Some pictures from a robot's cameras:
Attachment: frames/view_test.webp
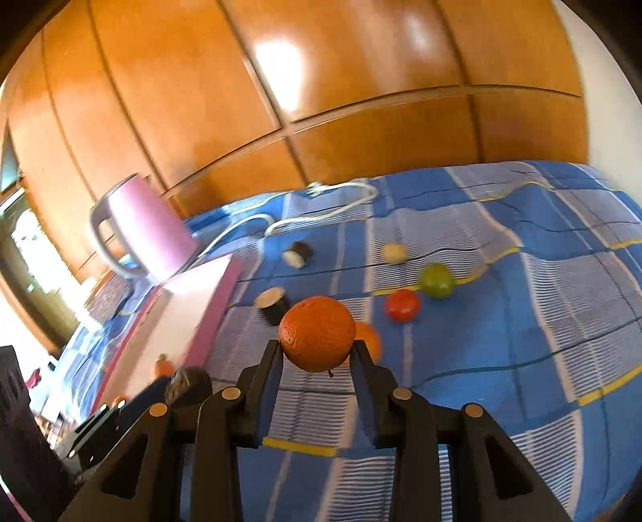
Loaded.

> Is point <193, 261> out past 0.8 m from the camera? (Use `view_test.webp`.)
nope
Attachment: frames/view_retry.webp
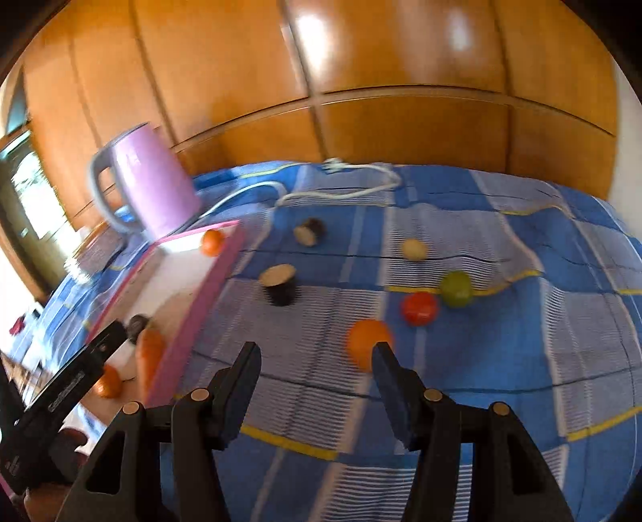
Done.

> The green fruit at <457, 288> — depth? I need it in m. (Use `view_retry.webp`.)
approximately 0.181 m
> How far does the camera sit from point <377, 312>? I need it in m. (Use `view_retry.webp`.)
approximately 0.211 m
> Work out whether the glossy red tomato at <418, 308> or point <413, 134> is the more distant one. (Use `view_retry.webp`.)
point <413, 134>
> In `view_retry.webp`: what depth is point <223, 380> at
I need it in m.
approximately 0.080 m
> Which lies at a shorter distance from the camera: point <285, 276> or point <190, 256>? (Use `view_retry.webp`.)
point <285, 276>
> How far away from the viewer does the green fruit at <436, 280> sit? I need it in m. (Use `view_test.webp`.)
approximately 0.195 m
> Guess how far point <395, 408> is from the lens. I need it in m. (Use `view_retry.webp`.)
approximately 0.075 m
